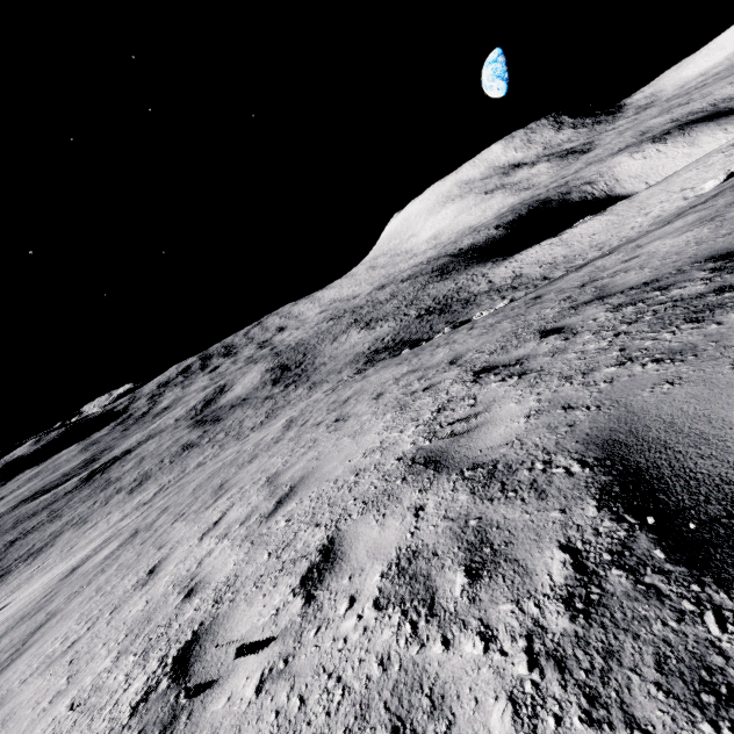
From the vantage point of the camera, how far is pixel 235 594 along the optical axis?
2.91 meters

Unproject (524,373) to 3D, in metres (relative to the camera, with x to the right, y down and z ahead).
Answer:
(1.62, 0.07, 3.84)

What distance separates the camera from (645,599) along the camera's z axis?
1123mm

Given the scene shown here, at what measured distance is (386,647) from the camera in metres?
1.51

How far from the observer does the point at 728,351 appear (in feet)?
7.14

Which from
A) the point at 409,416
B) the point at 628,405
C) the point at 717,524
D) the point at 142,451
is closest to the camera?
the point at 717,524

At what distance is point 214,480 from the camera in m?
11.8

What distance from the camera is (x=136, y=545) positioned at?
9383mm

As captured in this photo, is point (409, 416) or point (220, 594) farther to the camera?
point (409, 416)

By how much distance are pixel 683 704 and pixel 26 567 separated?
44.4 metres

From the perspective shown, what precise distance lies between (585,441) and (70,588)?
1260 centimetres

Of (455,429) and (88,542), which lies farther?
(88,542)

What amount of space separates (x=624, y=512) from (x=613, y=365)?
173 centimetres

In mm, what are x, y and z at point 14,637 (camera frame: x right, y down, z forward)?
(-7598, 5822, 7978)

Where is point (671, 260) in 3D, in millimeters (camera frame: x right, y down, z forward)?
(4298, -1496, 5258)

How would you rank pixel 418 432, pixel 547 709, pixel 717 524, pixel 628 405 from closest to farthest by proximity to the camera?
pixel 547 709 → pixel 717 524 → pixel 628 405 → pixel 418 432

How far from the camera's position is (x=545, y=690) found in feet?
3.45

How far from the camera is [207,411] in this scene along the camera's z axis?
233 feet

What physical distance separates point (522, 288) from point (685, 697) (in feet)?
141

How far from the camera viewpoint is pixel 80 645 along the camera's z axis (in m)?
4.45

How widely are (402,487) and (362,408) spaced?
16.6ft

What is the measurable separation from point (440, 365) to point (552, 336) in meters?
3.03

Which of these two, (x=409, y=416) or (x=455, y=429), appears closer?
(x=455, y=429)
